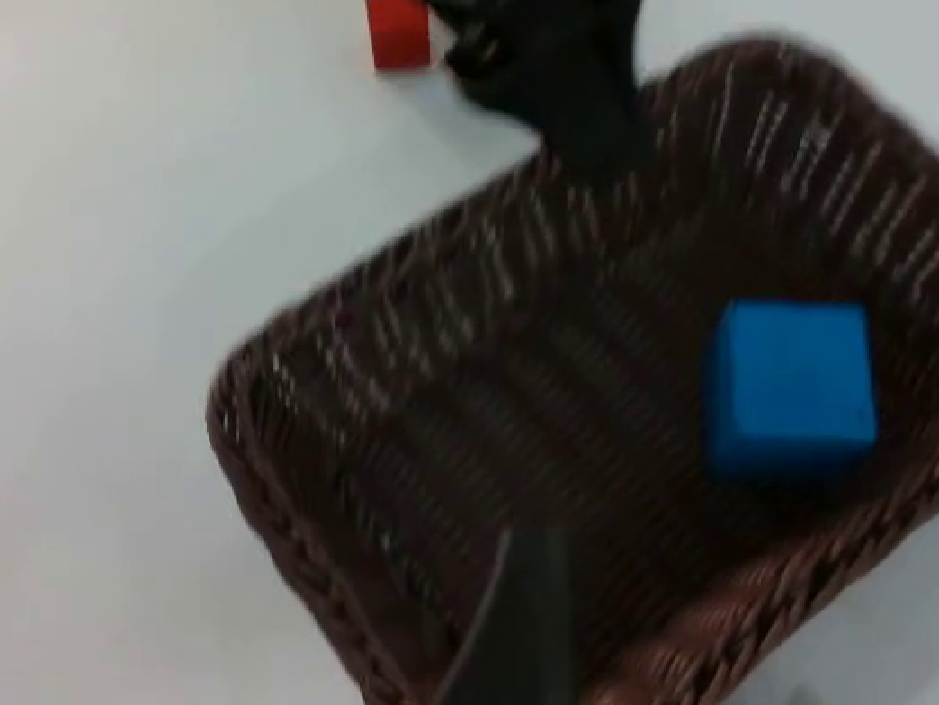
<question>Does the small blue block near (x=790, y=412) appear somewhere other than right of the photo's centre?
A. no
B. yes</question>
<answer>A</answer>
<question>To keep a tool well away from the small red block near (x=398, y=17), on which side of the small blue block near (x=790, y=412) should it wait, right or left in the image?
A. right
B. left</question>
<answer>A</answer>
